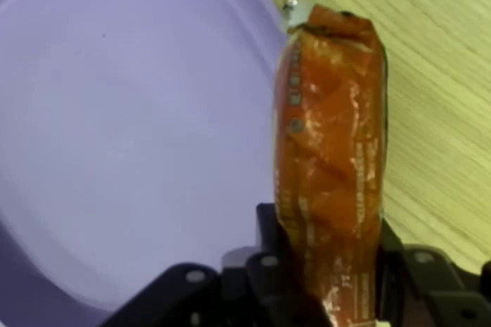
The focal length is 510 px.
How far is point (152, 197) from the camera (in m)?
0.24
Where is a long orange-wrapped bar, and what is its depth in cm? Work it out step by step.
Position in the image: (330, 74)
Edge pixels: (275, 174), (382, 174)
Span in the image = 382 − 275 = 107 px
Physical span ≈ 2.9 cm
Distance = focal length × physical span / span in the image = 510 × 2.9 / 107 = 13.8 cm
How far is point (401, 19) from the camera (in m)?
0.20
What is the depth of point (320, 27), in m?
0.14
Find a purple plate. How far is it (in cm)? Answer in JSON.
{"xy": [77, 49], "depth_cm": 21.9}
